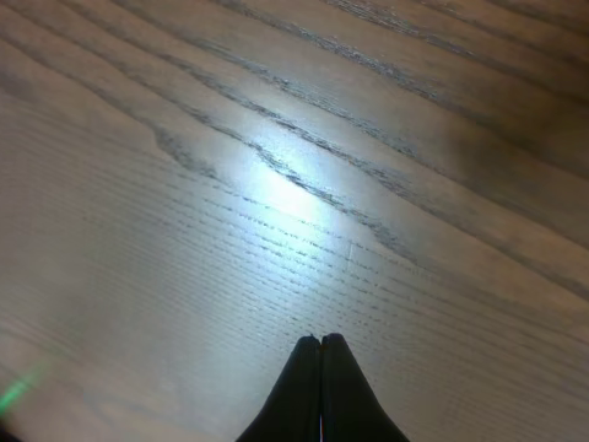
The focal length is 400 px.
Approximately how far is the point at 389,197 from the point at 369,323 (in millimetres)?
59

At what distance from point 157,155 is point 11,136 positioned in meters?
0.081

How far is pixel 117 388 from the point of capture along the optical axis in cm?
27.2

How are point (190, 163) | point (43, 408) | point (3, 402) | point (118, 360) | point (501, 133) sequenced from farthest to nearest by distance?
point (3, 402), point (43, 408), point (118, 360), point (190, 163), point (501, 133)

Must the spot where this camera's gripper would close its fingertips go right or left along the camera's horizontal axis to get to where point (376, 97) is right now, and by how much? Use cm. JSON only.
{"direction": "right", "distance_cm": 2.0}

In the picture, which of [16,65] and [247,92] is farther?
[16,65]

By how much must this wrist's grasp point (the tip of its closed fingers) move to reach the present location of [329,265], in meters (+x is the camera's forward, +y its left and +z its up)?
(0.062, -0.009, 0.017)

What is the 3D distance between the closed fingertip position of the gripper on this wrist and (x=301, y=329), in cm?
8.6

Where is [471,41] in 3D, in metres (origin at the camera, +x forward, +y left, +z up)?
(0.103, -0.048, 0.048)

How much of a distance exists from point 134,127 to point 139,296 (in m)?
0.095

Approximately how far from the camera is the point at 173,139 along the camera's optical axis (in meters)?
0.155

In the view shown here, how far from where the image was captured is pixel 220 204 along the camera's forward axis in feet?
0.532

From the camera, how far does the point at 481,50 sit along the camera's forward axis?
0.103 meters

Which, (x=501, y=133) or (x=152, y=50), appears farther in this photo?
(x=152, y=50)

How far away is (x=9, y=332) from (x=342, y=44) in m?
0.307

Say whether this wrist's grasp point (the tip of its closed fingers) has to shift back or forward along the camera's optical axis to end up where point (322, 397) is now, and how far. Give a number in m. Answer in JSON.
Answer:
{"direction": "back", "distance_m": 0.023}

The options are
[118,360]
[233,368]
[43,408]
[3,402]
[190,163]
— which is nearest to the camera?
[190,163]

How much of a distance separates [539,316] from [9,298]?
0.301 metres

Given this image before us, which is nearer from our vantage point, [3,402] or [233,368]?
[233,368]

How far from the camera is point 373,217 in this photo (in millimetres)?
139

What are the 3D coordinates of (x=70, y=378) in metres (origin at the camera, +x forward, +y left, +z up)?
(0.292, 0.159, -0.113)

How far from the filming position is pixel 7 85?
17.4cm

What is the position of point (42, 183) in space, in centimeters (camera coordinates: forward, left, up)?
(19.7, 12.1, 1.8)

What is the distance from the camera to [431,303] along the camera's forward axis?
14.8 centimetres

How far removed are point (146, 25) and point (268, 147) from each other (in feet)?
0.189

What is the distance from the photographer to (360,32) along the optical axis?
0.112 m

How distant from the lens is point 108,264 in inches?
8.22
